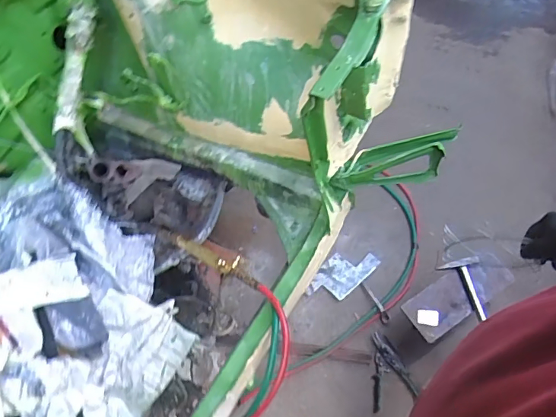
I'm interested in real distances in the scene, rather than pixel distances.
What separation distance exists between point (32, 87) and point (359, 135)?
0.712 metres

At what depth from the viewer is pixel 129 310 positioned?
1.013 m

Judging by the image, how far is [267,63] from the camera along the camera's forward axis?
94.1 centimetres

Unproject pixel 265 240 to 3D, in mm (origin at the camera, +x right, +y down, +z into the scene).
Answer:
(-49, 123, 1719)

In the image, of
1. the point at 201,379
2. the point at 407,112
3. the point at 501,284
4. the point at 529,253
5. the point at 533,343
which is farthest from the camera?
the point at 407,112

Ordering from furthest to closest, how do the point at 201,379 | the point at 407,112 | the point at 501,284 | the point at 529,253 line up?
the point at 407,112 → the point at 201,379 → the point at 501,284 → the point at 529,253

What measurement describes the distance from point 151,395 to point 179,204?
43.6 cm

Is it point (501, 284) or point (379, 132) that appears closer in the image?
point (501, 284)

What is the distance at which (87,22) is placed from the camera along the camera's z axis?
91.1 centimetres

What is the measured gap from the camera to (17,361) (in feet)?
2.743

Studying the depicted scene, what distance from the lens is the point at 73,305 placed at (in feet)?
3.051

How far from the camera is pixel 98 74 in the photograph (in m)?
1.058

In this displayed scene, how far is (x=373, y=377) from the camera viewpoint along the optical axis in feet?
4.566

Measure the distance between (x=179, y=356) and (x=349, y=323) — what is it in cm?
62.1

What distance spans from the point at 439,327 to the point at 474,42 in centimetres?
161.9

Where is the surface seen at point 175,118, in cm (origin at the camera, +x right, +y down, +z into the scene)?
(-23.9, -21.0, 105.9)

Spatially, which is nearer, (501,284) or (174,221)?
(174,221)

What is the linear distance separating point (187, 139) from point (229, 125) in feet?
0.472

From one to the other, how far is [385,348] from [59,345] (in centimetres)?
95.5

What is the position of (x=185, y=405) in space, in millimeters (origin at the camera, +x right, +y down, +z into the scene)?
(-273, 580, 1341)

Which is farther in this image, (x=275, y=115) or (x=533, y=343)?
(x=275, y=115)

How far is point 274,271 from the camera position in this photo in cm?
157.6

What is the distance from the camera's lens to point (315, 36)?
934mm
